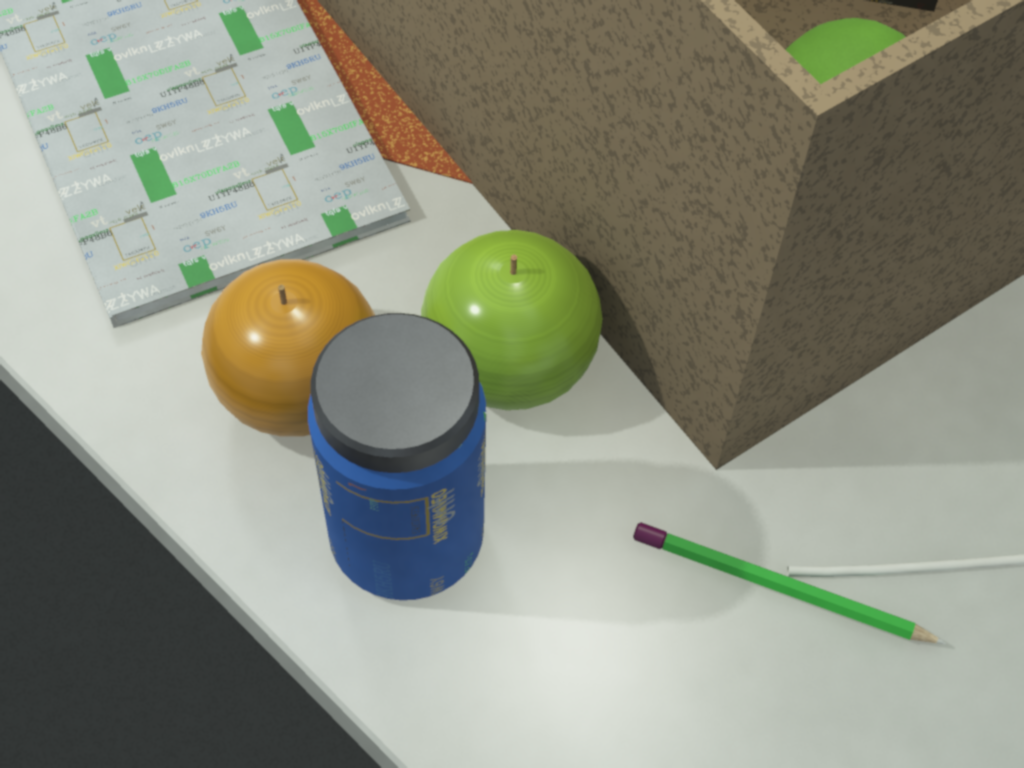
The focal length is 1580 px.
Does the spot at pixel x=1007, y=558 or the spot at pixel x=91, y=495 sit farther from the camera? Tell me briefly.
I think the spot at pixel x=91, y=495.
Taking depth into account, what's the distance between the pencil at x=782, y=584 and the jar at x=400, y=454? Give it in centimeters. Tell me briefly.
The distance is about 18.2 centimeters.
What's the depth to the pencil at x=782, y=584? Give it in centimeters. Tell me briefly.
Somewhere near 61.5 centimeters.
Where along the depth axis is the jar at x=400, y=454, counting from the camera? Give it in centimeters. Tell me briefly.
I'd estimate 51.5 centimeters.
